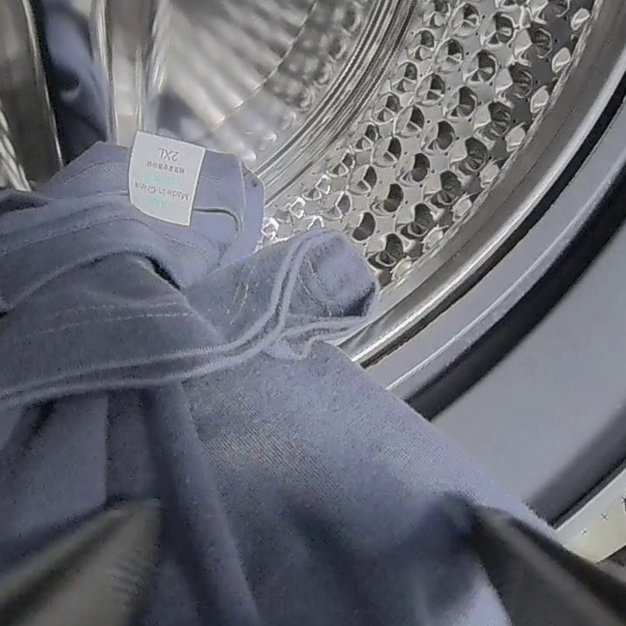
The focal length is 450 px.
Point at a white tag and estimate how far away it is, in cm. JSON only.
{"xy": [163, 178], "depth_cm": 16.9}
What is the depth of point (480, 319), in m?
0.129
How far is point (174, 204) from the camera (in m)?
0.172
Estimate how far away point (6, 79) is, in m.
0.198
